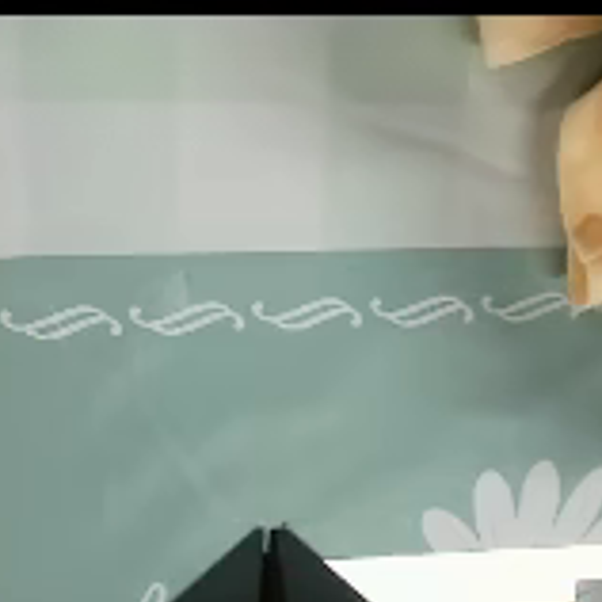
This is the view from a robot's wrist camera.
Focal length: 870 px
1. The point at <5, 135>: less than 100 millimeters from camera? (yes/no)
no
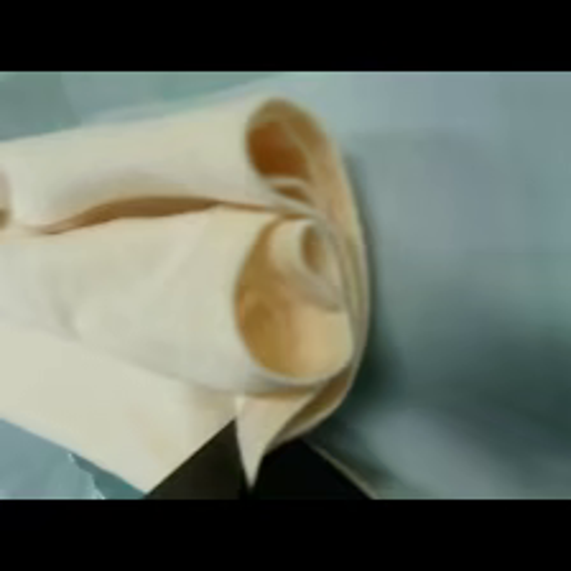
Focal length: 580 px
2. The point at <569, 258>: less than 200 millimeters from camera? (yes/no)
yes
